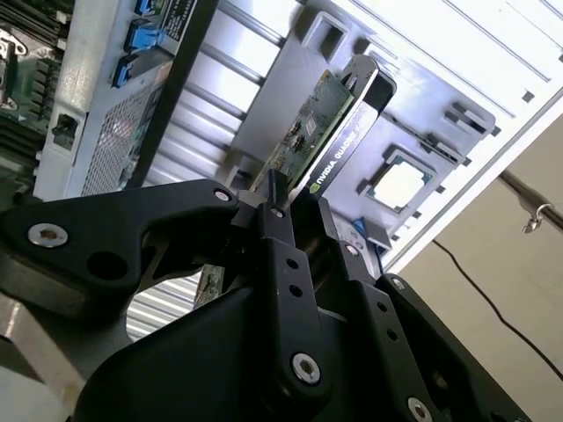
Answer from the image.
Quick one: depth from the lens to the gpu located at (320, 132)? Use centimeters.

Somewhere near 13.6 centimeters.

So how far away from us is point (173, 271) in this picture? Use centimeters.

Around 10.2 centimeters.

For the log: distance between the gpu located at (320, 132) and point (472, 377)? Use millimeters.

94 millimeters

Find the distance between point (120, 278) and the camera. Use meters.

Its depth is about 0.065 meters.

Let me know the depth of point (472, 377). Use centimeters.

I'd estimate 8.1 centimeters.

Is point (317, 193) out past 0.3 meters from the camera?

No.

